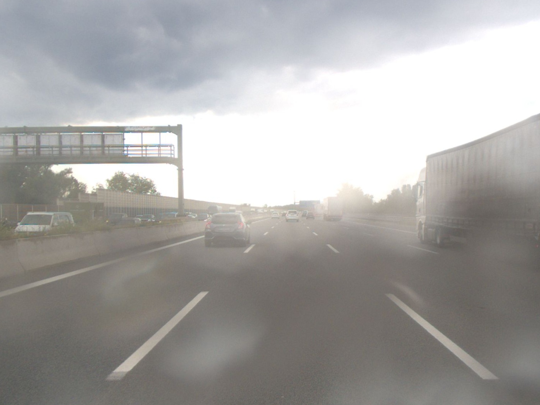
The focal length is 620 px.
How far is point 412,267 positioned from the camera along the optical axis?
16.9 metres

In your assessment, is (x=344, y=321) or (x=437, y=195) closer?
(x=344, y=321)

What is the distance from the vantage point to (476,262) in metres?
18.8

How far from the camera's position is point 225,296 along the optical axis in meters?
11.1

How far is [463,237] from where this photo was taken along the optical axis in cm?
2328

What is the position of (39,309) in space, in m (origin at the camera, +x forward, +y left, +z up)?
(9.98, 3.62, -1.61)

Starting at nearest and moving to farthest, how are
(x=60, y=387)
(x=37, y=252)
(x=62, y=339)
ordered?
(x=60, y=387) < (x=62, y=339) < (x=37, y=252)

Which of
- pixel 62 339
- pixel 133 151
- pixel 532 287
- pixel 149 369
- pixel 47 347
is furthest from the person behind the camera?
pixel 133 151

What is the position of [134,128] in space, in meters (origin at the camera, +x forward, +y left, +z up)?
(51.97, 11.18, 5.82)

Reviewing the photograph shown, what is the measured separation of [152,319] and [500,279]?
28.4 ft

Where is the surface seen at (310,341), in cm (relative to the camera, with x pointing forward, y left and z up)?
(732, -48, -157)

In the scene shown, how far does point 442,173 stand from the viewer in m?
26.4

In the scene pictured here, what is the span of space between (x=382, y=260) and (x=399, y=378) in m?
13.8

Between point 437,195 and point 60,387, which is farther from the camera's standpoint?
point 437,195

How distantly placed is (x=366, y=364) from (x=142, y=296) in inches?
246

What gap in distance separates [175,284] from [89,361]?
22.5ft

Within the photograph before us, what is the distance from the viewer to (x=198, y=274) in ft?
49.4

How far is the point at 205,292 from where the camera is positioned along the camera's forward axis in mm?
11835

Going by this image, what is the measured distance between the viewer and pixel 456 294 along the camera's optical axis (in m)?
11.4

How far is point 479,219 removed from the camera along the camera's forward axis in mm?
21145

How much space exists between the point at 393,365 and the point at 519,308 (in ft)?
15.0

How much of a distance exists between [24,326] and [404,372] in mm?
5119

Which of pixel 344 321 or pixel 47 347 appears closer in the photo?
pixel 47 347
